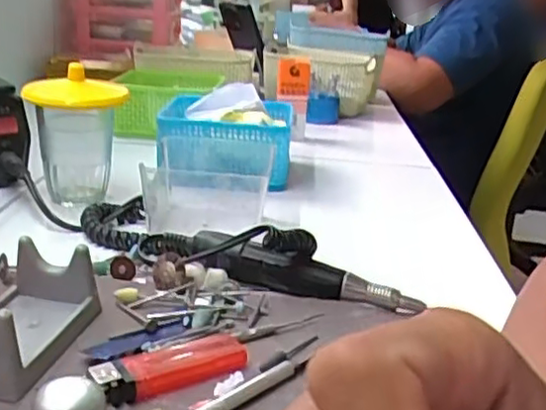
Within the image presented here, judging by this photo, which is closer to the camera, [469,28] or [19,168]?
[19,168]

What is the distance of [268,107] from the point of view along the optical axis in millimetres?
717

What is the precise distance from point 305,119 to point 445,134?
49.7cm

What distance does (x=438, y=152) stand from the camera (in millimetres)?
1277

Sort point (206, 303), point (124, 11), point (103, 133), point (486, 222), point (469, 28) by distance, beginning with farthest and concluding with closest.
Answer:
point (486, 222)
point (469, 28)
point (124, 11)
point (103, 133)
point (206, 303)

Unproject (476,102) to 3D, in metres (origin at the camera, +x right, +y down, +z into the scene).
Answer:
(0.390, -0.196, 1.293)

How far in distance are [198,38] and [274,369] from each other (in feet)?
4.383

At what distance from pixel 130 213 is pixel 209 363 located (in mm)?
224

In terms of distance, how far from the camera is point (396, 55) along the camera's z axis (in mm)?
1186

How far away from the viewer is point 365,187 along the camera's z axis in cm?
82.2

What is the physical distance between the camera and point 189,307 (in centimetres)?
39.7

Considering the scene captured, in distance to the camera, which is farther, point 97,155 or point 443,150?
point 443,150

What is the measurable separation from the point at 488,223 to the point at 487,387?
1285 millimetres

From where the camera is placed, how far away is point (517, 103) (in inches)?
50.36

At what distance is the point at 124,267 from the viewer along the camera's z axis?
0.431 meters

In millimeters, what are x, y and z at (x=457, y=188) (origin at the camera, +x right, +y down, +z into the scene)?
(373, -33, 1362)

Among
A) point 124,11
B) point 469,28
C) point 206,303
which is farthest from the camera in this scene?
point 469,28

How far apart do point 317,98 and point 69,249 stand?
47.6 centimetres

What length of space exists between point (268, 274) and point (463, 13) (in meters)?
0.933

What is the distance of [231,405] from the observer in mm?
311

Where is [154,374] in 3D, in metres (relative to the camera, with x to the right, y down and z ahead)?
(-0.057, 0.082, 0.322)

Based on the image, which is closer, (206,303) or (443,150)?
(206,303)

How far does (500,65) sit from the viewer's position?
1.304 meters
